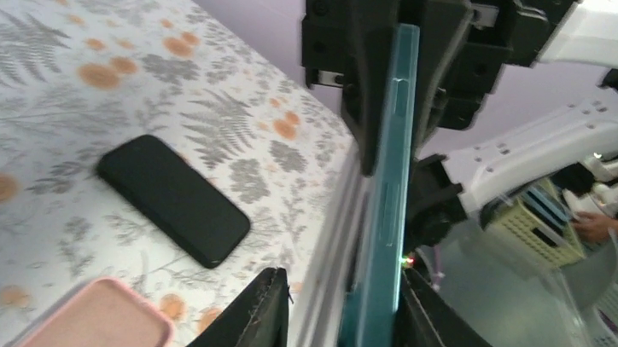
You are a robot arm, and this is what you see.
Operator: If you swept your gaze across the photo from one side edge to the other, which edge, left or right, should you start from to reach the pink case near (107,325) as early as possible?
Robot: Left
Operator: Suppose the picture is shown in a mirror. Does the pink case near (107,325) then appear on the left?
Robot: No
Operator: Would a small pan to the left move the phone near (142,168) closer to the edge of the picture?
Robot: No
